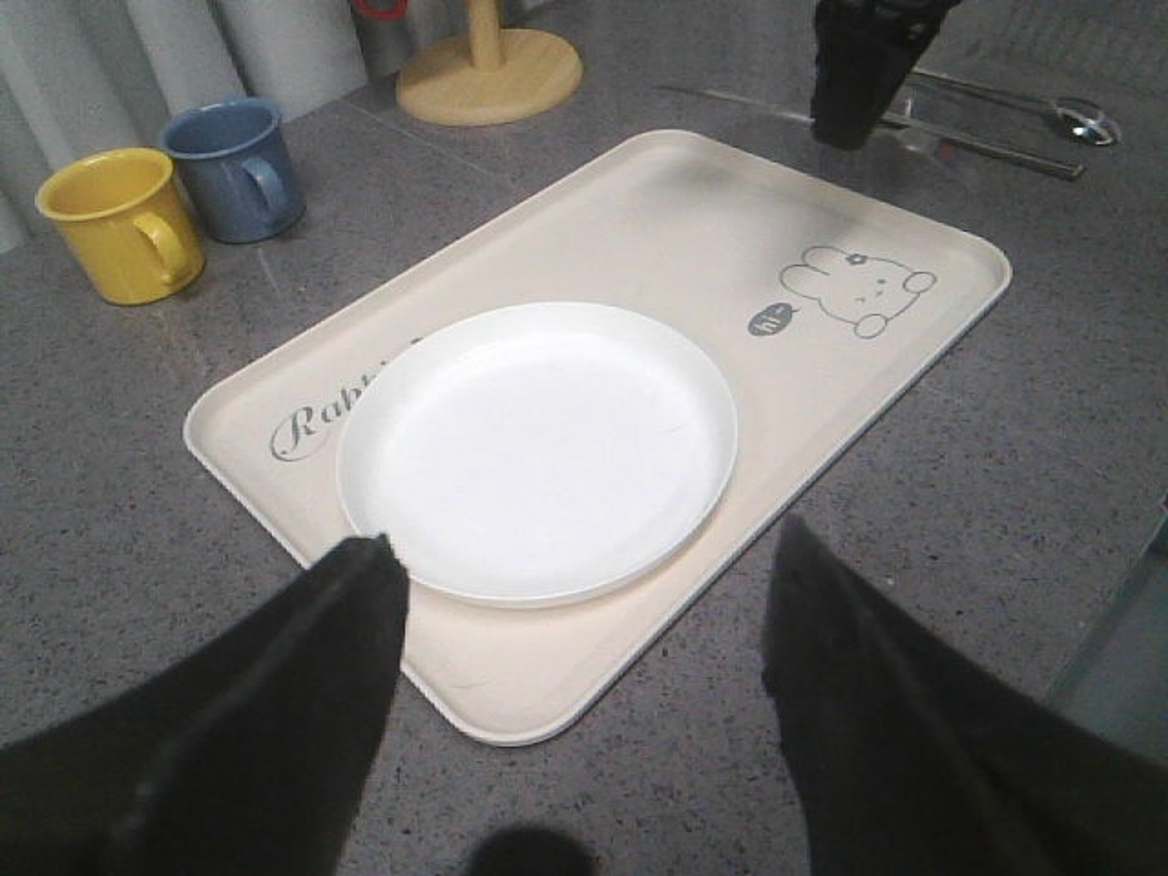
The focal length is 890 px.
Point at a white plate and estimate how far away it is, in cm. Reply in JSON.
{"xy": [541, 448], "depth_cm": 42.5}
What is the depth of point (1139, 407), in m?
0.417
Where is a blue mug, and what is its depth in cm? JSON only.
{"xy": [225, 145], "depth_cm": 58.0}
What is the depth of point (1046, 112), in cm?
60.6
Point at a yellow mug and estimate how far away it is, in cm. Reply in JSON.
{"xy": [115, 208], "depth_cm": 49.8}
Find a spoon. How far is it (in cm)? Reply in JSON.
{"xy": [1084, 123], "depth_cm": 59.1}
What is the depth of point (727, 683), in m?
0.339
